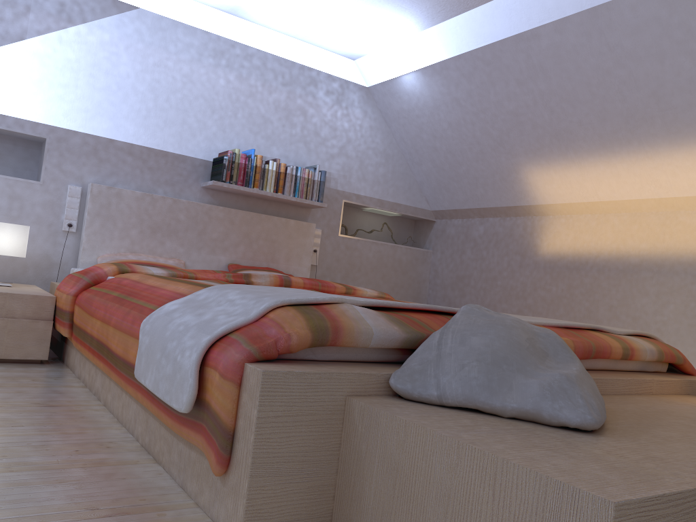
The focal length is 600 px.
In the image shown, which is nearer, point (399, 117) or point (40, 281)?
point (40, 281)

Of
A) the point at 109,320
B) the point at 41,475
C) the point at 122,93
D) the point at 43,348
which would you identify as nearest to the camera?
the point at 41,475

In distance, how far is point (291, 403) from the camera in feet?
4.12

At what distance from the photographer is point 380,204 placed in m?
5.13

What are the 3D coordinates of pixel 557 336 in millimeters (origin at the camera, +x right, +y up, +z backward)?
(549, -197, -1584)

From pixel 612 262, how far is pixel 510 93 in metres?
1.31

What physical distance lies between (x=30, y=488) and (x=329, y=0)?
344 centimetres

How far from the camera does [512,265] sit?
4696 millimetres

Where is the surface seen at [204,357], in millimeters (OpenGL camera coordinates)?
(-332, -223, -1397)

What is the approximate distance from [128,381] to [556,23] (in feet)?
9.97

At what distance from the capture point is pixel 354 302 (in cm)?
160

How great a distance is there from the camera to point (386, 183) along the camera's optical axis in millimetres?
5163

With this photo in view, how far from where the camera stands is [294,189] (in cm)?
445

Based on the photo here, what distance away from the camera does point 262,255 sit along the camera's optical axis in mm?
4425

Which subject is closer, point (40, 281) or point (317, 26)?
point (40, 281)

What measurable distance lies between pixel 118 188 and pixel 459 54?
7.99 ft

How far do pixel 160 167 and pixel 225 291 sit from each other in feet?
8.75

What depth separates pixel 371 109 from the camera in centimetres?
505

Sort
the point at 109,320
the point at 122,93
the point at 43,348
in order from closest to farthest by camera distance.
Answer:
1. the point at 109,320
2. the point at 43,348
3. the point at 122,93

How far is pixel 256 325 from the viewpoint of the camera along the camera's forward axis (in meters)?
1.39

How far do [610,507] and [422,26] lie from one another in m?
3.89

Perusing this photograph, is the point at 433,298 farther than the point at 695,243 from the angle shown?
Yes

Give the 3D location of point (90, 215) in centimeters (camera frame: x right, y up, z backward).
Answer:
(-160, 29, -376)
